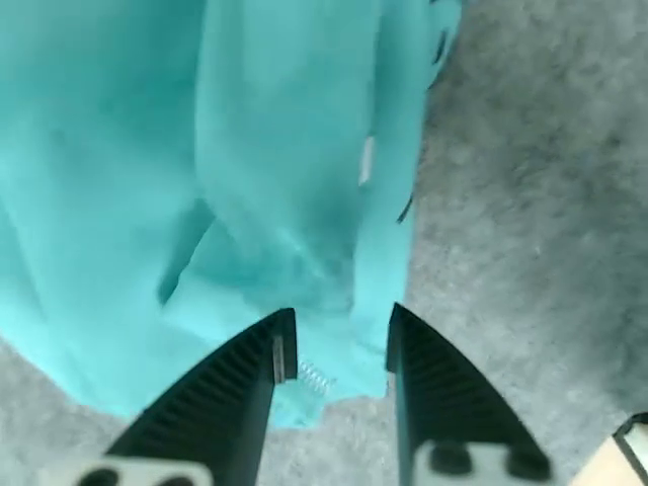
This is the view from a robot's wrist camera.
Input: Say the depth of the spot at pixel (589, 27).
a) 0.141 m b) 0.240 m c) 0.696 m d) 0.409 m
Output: a)
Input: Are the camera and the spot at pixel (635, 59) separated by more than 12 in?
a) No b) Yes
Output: a)
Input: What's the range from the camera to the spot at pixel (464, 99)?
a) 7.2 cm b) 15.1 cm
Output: b)
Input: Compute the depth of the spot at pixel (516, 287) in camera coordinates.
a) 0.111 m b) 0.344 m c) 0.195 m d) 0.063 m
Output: c)
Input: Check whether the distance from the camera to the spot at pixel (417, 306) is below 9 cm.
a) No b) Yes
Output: a)
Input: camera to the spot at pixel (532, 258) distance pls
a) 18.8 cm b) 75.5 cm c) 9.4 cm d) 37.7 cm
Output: a)
